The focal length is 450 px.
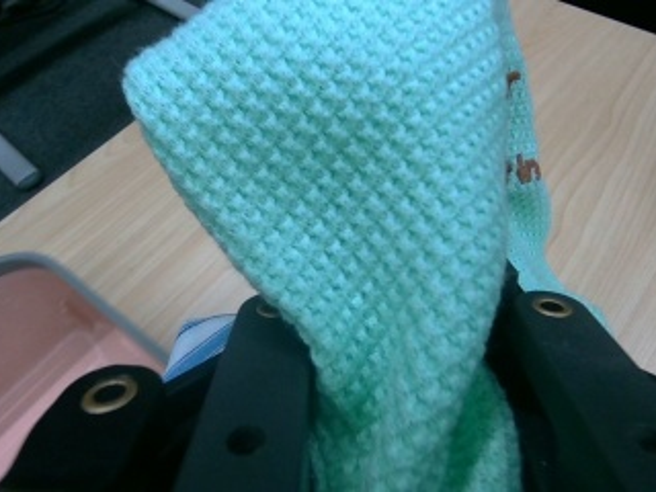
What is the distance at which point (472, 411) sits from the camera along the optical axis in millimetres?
72

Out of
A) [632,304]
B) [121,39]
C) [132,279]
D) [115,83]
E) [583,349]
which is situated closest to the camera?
[583,349]

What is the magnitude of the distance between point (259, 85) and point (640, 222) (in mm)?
365

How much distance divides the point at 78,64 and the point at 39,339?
148.1 centimetres

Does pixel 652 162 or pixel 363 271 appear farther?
pixel 652 162

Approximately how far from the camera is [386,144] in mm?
65

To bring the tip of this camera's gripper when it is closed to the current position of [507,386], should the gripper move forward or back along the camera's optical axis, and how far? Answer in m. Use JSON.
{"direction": "back", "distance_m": 0.037}

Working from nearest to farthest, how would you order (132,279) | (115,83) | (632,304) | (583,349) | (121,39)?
(583,349) → (632,304) → (132,279) → (115,83) → (121,39)

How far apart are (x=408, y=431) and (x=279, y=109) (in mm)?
51

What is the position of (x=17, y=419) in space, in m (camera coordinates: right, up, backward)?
(-0.203, -0.114, -0.300)

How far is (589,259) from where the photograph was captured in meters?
0.317

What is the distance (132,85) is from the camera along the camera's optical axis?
0.214 feet

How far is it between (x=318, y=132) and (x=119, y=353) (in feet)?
0.998

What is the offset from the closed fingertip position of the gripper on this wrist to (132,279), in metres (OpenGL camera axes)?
(-0.167, -0.019, -0.236)

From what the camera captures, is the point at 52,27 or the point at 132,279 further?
the point at 52,27

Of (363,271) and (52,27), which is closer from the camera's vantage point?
(363,271)

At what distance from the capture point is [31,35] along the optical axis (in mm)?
1583

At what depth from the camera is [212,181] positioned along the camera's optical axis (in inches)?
2.65

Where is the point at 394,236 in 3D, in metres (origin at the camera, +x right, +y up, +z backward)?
(0.010, 0.001, -0.067)

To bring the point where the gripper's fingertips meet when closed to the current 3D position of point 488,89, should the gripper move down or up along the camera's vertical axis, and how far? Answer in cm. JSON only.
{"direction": "up", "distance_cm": 3.1}

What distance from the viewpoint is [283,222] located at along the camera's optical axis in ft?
0.226

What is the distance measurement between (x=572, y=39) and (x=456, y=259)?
19.48 inches

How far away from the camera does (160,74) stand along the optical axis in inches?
2.55

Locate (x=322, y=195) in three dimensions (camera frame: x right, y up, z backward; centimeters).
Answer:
(-0.1, 0.8, -6.8)

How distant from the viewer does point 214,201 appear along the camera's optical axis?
0.223 feet

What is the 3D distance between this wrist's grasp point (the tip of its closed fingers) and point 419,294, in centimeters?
4.6
